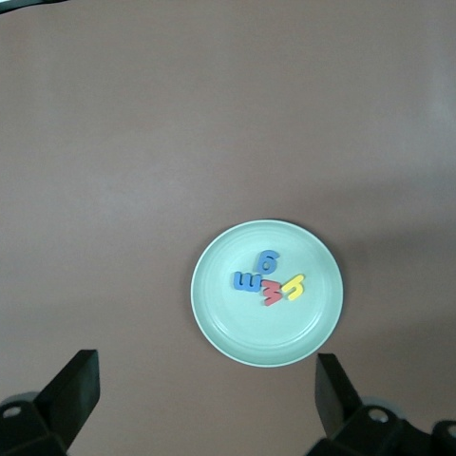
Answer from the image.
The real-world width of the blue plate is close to 20cm.
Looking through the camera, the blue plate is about 50cm away.
